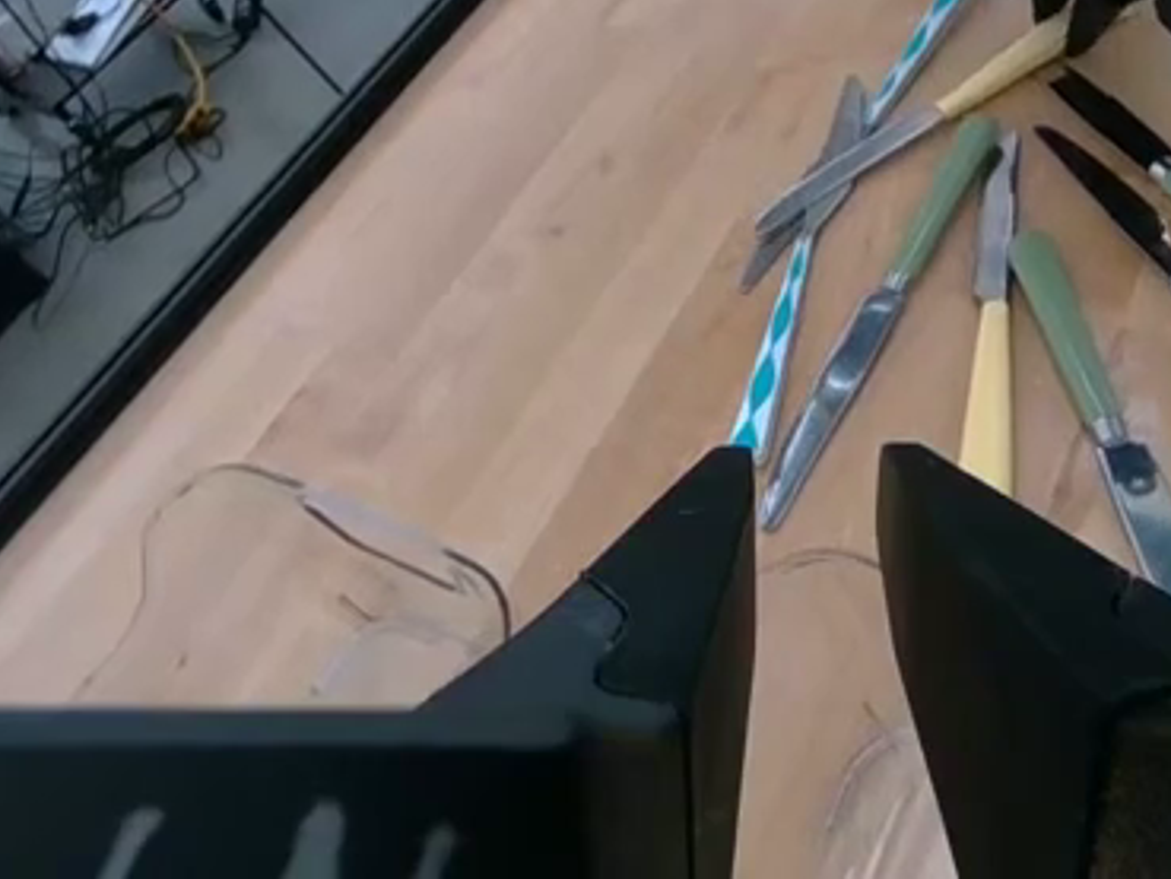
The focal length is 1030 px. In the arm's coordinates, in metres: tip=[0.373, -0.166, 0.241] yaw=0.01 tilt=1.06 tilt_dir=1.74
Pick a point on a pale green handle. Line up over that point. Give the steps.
Pale green handle: pixel (1032, 258)
Going straight down, the gripper lands: below the picture
Offset right in the picture ≈ 0.056 m
Offset up in the picture ≈ 0.233 m
Picture right, in the arm's axes = (cos(yaw), sin(yaw)) = (cos(0.01), sin(0.01)) = (1.000, 0.010)
Picture up, in the arm's axes = (-sin(yaw), cos(yaw)) = (-0.010, 1.000)
Move = offset right · picture right + offset up · picture up = 0.056 · (1.000, 0.010) + 0.233 · (-0.010, 1.000) = (0.054, 0.234) m
Target = tip + move = (0.373, -0.166) + (0.054, 0.234) = (0.427, 0.068) m
Distance to move = √(0.054² + 0.234²) = 0.240 m
Lined up before the move (within 0.02 m)? 0.240 ≥ 0.02, so no
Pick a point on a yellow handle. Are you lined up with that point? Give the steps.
Yellow handle: pixel (991, 407)
Going straight down, the gripper lands: below the picture
Offset right in the picture ≈ 0.029 m
Offset up in the picture ≈ 0.166 m
Picture right, in the arm's axes = (cos(yaw), sin(yaw)) = (cos(0.01), sin(0.01)) = (1.000, 0.010)
Picture up, in the arm's axes = (-sin(yaw), cos(yaw)) = (-0.010, 1.000)
Move = offset right · picture right + offset up · picture up = 0.029 · (1.000, 0.010) + 0.166 · (-0.010, 1.000) = (0.027, 0.166) m
Target = tip + move = (0.373, -0.166) + (0.027, 0.166) = (0.400, 0.000) m
Distance to move = √(0.027² + 0.166²) = 0.168 m
Lined up (within 0.02 m)? 0.168 ≥ 0.02, so no
